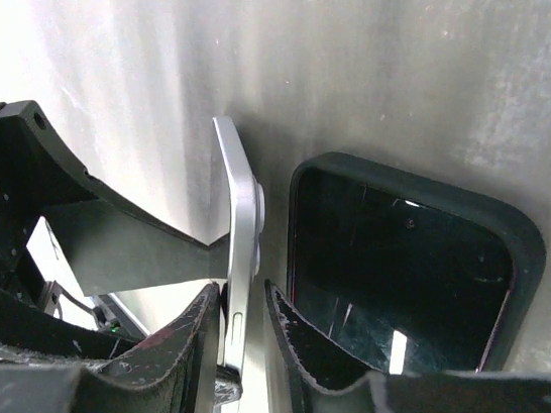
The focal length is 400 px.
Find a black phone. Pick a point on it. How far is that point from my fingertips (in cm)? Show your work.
Where the fingertips would meet: pixel (242, 291), depth ≈ 14.9 cm
Black phone: pixel (417, 270), depth ≈ 10.8 cm
Ahead = object depth - fingertip depth = 10.8 - 14.9 = -4.1 cm
Right of the fingertips ≈ 4.9 cm
Down from the fingertips ≈ -1.1 cm
Straight-line distance = sqrt(ahead^2 + right^2 + down^2) = sqrt((-4.1)^2 + 4.9^2 + (-1.1)^2) = 6.5 cm
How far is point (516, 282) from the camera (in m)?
0.09
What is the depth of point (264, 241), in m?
0.18
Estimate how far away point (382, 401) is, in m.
0.03
